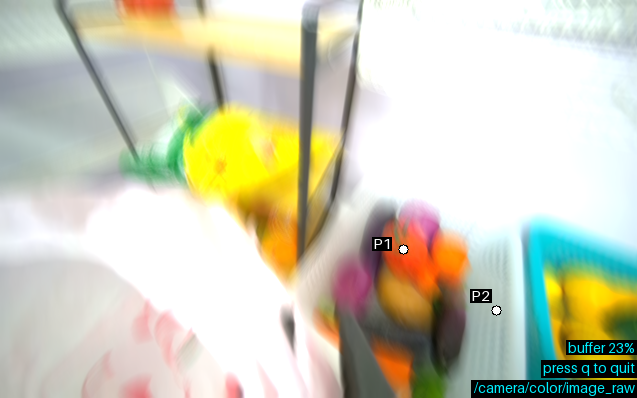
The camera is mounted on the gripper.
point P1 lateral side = right
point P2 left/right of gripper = right
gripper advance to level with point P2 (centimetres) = 14
